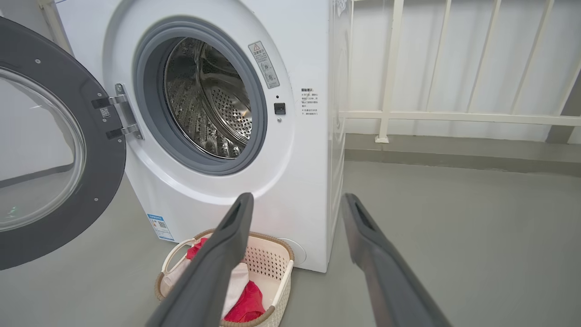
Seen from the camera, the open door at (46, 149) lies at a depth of 42.6 cm.
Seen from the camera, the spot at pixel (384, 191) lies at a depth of 98.8 cm.
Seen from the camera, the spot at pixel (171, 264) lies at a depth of 68.1 cm.
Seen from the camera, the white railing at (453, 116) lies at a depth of 113.7 cm.
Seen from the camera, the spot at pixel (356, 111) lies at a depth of 129.8 cm.
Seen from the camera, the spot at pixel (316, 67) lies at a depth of 36.4 cm.
